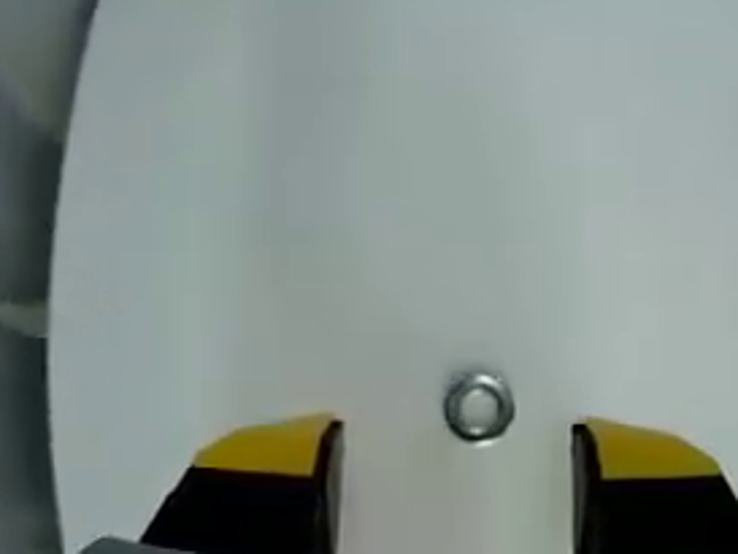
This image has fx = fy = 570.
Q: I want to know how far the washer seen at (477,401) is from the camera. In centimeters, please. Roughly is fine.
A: approx. 15 centimeters
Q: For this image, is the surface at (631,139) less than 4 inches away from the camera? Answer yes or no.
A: no
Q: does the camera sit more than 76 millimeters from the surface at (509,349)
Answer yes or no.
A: yes
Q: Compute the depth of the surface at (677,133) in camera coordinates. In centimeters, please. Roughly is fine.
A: approx. 15 centimeters
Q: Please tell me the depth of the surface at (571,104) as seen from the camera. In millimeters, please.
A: approx. 160 millimeters
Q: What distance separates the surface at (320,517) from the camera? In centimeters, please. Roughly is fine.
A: approx. 9 centimeters
